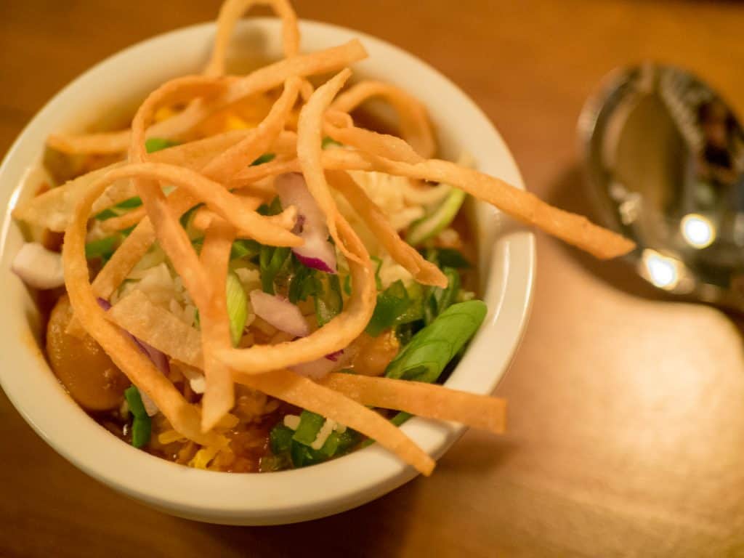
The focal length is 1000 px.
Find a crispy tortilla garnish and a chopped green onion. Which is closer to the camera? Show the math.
Crispy tortilla garnish: pixel (216, 103), depth: about 23.7 cm
Chopped green onion: pixel (437, 343), depth: about 21.3 cm
Compare the depths: 21.3 < 23.7
Closer: chopped green onion
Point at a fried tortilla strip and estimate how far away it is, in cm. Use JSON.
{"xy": [495, 196], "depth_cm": 21.8}
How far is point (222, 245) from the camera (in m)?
0.202
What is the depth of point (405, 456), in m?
0.196
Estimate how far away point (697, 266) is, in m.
0.287
